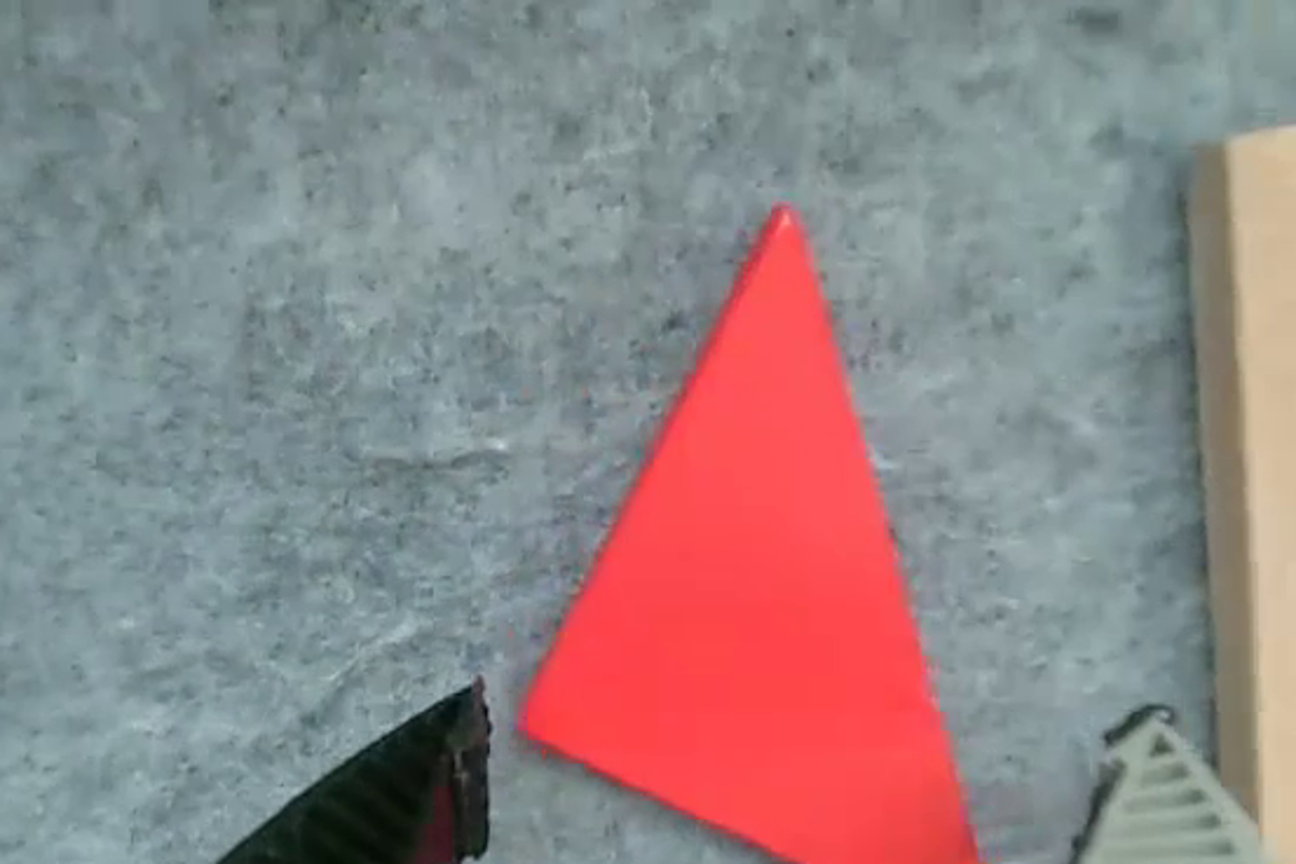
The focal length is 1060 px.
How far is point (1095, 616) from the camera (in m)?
0.129
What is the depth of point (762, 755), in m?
0.127
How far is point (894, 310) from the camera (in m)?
0.121
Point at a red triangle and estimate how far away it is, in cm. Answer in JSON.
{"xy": [737, 666], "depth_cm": 12.4}
